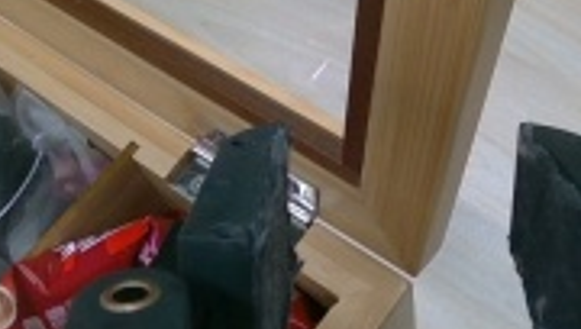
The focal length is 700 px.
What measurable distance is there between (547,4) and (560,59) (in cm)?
2.8

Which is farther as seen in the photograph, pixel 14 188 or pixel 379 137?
pixel 14 188

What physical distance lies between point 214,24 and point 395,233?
0.565ft

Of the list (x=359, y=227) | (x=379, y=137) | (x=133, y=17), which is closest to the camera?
(x=379, y=137)

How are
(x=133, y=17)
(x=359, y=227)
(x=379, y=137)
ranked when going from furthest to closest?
(x=133, y=17) → (x=359, y=227) → (x=379, y=137)

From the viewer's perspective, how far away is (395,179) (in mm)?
142

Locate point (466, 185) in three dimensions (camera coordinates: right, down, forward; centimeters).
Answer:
(6.3, 0.7, 24.6)

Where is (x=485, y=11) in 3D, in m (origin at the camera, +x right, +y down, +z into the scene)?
(0.030, -0.024, 0.106)

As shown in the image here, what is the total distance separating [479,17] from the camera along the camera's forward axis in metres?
0.107

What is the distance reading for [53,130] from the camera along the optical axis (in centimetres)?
20.2

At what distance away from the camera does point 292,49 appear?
0.939 ft

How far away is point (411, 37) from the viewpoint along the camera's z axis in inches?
4.60

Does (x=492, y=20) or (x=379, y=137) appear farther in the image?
(x=379, y=137)

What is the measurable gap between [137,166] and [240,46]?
0.116 metres

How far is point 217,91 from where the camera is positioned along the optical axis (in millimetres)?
169

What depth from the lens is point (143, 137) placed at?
7.38 inches

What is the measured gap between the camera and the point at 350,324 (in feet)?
0.510

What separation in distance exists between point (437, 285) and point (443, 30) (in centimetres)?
13.7

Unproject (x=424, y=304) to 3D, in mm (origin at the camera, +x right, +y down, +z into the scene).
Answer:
(44, 46, 229)

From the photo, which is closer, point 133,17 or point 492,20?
point 492,20

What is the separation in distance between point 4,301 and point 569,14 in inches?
8.94

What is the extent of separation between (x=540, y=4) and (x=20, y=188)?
0.206 meters

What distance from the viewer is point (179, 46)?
0.582ft
